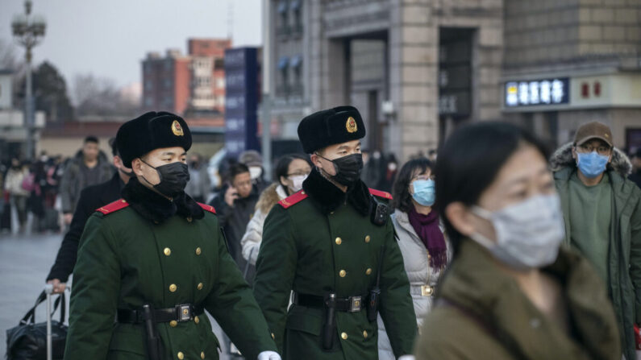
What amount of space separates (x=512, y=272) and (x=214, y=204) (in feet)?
42.6

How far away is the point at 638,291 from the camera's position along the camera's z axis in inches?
436

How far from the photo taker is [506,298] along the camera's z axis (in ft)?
12.0

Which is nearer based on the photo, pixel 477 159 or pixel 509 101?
pixel 477 159

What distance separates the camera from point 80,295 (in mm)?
7348

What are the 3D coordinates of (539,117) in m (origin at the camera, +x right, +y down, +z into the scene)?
(6.40, -1.83, 51.23)

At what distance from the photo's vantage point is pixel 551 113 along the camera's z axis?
50.6 meters

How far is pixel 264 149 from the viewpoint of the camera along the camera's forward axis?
39.1 m

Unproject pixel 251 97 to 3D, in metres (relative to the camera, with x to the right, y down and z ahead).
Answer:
(-1.63, -1.98, 41.79)

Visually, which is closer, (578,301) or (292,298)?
(578,301)

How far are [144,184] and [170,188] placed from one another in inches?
7.4

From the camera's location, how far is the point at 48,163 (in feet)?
185

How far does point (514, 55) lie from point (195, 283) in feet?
155

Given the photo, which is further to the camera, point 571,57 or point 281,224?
point 571,57

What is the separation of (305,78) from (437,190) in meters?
59.7

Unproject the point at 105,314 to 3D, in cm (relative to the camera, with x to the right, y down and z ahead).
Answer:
(-89, 56, 729)

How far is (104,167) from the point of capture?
23.4 m

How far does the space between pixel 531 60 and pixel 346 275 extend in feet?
146

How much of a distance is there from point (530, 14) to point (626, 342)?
1693 inches

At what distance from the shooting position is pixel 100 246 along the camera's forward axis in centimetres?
749

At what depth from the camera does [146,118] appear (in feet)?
26.1

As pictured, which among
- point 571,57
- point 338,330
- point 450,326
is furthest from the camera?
point 571,57

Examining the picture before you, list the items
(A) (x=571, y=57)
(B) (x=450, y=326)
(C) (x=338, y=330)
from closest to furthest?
(B) (x=450, y=326) → (C) (x=338, y=330) → (A) (x=571, y=57)
